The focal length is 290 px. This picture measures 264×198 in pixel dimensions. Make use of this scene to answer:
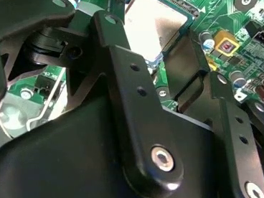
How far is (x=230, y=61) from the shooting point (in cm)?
16.9

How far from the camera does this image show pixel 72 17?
0.352 feet

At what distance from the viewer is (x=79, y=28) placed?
0.112 meters

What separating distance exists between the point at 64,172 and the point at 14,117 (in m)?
0.159

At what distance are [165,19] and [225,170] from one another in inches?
3.43

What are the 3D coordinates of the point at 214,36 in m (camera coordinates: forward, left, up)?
(0.156, -0.046, 0.035)

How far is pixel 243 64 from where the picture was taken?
0.171 m

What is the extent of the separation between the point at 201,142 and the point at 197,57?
0.055 meters

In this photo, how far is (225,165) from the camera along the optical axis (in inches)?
3.25

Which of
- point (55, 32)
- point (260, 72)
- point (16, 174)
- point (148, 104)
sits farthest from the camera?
point (260, 72)

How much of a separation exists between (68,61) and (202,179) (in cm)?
6.9

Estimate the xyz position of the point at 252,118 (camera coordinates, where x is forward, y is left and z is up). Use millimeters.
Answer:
(123, -51, -8)

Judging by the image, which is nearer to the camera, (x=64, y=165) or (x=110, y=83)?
(x=64, y=165)

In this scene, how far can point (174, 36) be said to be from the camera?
0.151 metres

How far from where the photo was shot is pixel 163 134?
76 mm

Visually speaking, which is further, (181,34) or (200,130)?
(181,34)

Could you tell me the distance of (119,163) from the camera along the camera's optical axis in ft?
0.233
